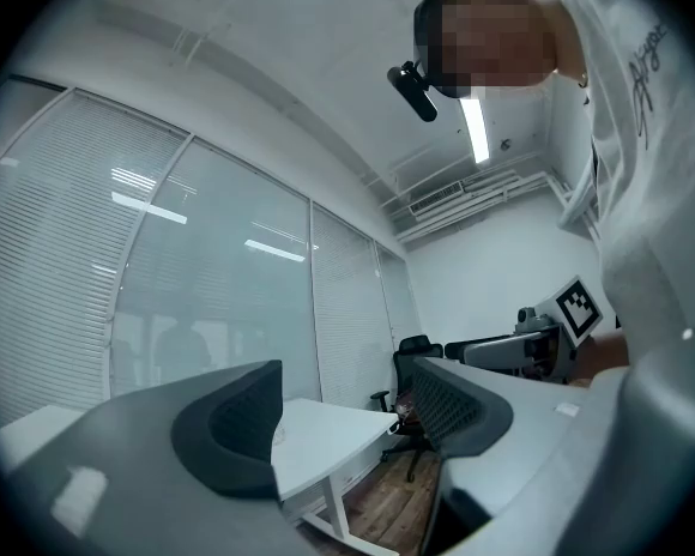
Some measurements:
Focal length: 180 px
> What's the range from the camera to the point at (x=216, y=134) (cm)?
88.5
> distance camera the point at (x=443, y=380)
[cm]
6.0
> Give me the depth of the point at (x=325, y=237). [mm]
1524
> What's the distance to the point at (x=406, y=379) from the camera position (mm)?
1537
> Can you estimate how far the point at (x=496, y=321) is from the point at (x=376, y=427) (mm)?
2629
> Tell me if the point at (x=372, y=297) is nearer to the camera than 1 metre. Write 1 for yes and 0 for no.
0
